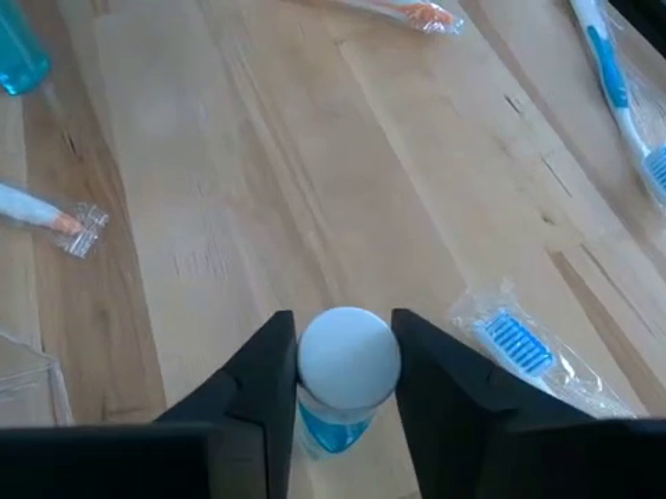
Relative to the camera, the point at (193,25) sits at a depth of 264 millimeters.
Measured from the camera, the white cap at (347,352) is 92 millimeters away.
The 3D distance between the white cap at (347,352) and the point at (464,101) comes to 201 millimeters.
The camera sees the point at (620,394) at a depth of 187 millimeters.
